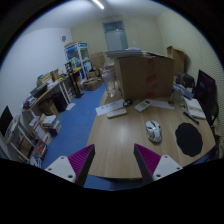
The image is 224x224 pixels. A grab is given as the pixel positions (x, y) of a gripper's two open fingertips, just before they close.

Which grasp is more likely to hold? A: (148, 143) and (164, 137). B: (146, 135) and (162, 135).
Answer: B

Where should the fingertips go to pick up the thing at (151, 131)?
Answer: [[145, 134], [162, 133]]

